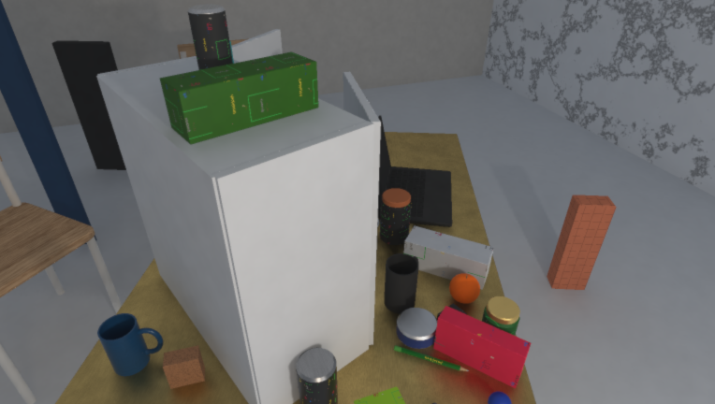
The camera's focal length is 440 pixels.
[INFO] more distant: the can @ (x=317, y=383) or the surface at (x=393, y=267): the surface at (x=393, y=267)
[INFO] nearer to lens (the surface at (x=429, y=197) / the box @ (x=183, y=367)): the box @ (x=183, y=367)
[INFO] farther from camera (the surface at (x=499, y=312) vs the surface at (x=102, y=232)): the surface at (x=102, y=232)
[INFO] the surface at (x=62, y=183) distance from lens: 200.6 cm
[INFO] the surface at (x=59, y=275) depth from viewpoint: 201.8 cm
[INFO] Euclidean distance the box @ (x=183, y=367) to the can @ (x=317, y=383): 26.7 cm
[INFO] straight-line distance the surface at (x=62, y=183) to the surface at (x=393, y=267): 176.0 cm
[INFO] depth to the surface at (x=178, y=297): 98.6 cm
